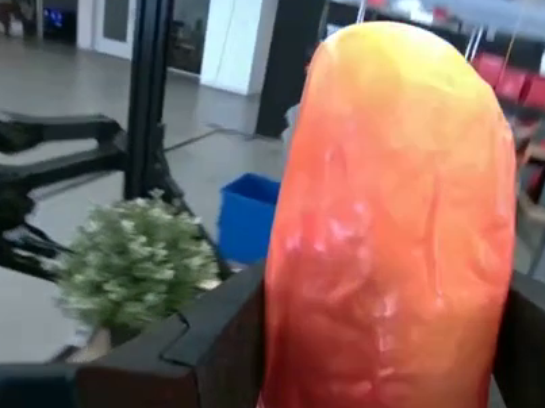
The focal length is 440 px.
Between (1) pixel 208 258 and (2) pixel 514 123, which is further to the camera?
(2) pixel 514 123

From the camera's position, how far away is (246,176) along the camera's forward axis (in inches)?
110.02

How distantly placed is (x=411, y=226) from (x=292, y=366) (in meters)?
0.036

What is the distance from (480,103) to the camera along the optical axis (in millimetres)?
84

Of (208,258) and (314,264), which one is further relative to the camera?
(208,258)

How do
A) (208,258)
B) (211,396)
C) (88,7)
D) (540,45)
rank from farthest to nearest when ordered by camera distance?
1. (88,7)
2. (540,45)
3. (208,258)
4. (211,396)

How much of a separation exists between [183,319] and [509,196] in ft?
0.219

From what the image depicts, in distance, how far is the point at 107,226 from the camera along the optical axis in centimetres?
53.5

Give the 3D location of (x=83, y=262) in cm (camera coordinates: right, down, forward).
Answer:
(-20.9, 6.6, 51.6)

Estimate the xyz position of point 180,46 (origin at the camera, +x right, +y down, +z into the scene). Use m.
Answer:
(-1.176, -2.051, 5.831)

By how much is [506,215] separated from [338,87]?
0.139ft

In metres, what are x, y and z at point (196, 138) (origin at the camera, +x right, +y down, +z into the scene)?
(-0.785, -0.697, 4.758)

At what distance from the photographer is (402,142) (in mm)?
80

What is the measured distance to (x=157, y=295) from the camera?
1.736 feet

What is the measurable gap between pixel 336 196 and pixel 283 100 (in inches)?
199.74

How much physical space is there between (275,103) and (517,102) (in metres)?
3.340

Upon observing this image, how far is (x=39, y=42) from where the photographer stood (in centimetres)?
609.7

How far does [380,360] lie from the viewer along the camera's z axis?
0.079 m

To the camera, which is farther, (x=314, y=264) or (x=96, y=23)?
(x=96, y=23)

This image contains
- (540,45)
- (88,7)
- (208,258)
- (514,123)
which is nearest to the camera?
(208,258)

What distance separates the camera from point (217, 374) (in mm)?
68

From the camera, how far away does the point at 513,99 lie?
198.0cm

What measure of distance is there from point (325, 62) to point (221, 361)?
6.0 centimetres
